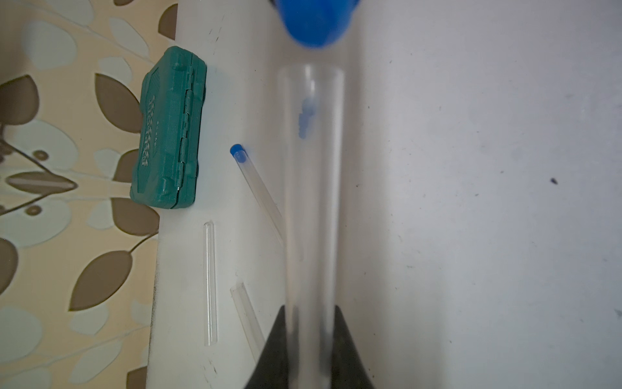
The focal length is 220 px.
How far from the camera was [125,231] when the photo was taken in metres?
0.46

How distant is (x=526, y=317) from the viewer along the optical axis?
0.11m

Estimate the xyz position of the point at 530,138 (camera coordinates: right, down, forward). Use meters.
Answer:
(0.113, -0.027, 0.111)

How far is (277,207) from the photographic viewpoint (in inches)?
9.12

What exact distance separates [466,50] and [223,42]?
13.76 inches

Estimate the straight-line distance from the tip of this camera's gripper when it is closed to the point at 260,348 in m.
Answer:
0.18

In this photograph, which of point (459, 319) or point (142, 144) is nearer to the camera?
point (459, 319)

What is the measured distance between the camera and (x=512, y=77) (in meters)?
0.12

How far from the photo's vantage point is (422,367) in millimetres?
134

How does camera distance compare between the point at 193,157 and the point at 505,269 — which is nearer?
the point at 505,269

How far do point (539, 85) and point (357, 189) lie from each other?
0.367 ft

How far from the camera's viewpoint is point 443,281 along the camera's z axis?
0.13 m

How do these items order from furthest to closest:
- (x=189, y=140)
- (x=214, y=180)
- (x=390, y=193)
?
1. (x=189, y=140)
2. (x=214, y=180)
3. (x=390, y=193)

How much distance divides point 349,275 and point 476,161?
4.35 inches

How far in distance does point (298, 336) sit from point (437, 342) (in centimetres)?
10.3

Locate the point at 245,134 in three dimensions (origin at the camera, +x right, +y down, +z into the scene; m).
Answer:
(-0.084, -0.073, 0.282)

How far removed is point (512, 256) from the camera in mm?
112

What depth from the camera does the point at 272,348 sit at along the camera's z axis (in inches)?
2.71

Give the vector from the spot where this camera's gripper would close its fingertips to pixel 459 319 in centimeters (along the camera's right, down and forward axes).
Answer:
(8.5, 1.7, 2.9)

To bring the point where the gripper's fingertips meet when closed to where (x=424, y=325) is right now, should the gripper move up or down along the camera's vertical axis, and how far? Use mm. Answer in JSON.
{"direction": "down", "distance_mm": 26}

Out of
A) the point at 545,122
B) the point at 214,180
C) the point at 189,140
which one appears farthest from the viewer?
the point at 189,140

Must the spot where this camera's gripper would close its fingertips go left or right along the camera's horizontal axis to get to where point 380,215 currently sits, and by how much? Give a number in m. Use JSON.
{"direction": "right", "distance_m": 0.051}

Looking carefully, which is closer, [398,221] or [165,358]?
[398,221]

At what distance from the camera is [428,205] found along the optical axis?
13.9cm

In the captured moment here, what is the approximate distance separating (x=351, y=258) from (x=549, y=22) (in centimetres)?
16.8

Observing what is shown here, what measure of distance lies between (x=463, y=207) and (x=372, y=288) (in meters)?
0.08

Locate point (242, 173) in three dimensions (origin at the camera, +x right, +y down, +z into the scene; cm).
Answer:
(-8.7, -2.5, 28.0)
